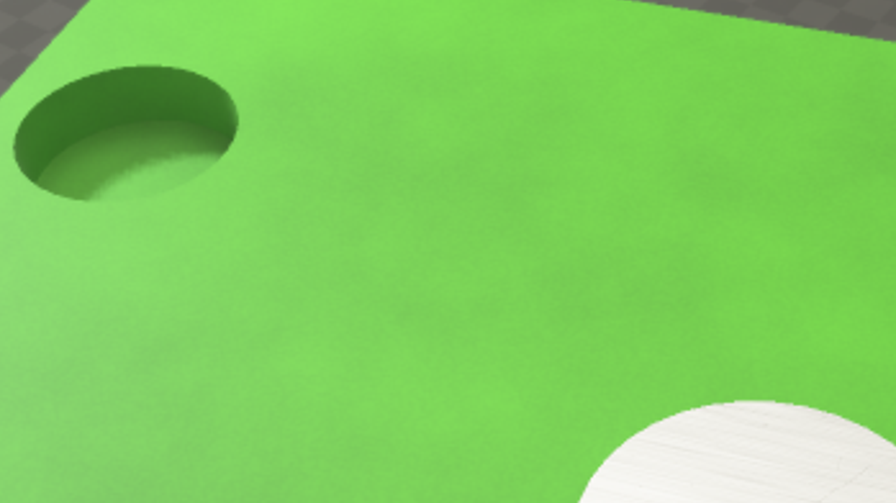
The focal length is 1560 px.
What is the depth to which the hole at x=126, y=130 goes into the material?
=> 0.5 inches.
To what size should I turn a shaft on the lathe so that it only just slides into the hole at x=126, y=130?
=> 1.5 inches.
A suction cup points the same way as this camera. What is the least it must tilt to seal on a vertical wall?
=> 41°.
